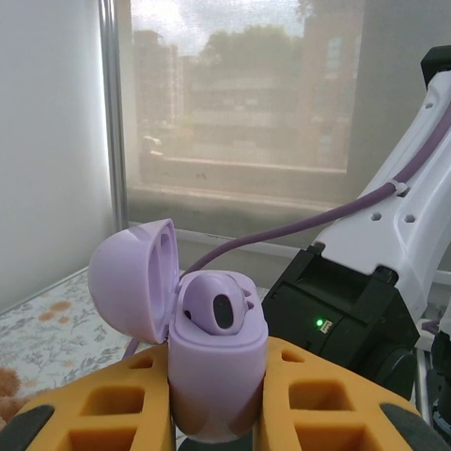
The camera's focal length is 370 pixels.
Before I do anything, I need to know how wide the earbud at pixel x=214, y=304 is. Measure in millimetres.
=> 13 millimetres
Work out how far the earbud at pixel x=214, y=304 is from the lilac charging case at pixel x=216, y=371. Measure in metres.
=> 0.012 metres
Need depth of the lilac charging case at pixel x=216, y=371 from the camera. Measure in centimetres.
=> 6.7 centimetres
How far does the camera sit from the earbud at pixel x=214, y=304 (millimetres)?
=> 70 millimetres
